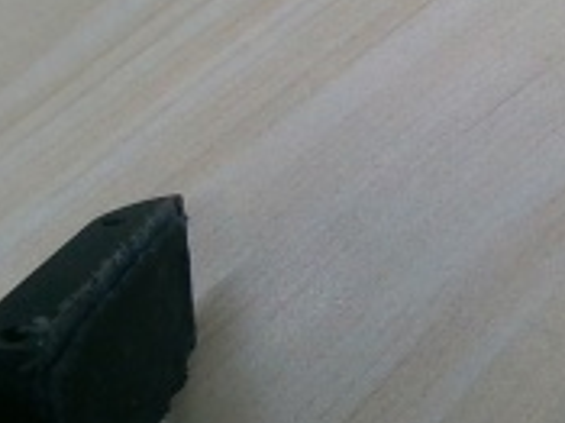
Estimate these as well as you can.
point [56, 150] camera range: 135 mm
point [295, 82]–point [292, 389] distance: 57 mm
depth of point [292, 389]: 110 mm
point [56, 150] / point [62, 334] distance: 74 mm
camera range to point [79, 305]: 72 mm
